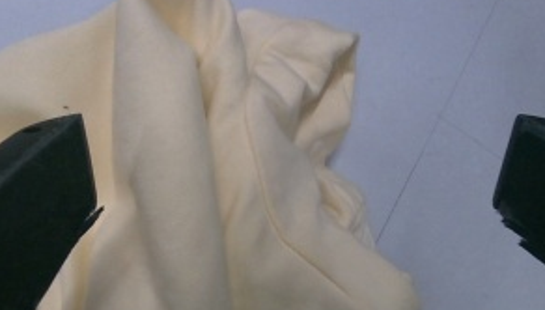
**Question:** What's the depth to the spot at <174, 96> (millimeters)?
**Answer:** 121 millimeters.

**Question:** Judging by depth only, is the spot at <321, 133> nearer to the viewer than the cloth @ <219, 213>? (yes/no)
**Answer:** no

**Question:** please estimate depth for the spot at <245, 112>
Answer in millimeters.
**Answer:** 134 millimeters or so.

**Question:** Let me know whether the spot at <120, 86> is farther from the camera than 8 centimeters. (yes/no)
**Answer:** yes

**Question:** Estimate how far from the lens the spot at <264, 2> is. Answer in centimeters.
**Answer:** The depth is 23.0 centimeters.

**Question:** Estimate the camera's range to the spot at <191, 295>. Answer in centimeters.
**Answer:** It's about 10.4 centimeters away.

